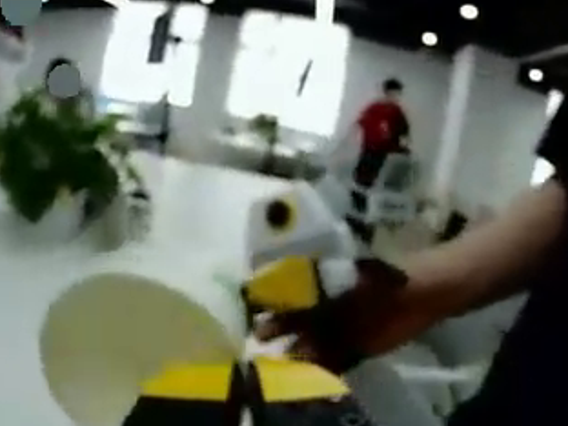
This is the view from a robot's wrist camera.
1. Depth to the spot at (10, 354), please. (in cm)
About 40.4 centimetres.
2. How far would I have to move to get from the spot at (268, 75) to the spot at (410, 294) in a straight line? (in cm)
About 530.6 centimetres.
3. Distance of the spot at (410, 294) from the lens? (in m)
About 0.318 metres.
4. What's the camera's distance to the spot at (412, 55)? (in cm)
About 503.6 centimetres.
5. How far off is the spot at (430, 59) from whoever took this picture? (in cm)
About 502.2 centimetres.
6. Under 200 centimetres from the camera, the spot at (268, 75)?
No.
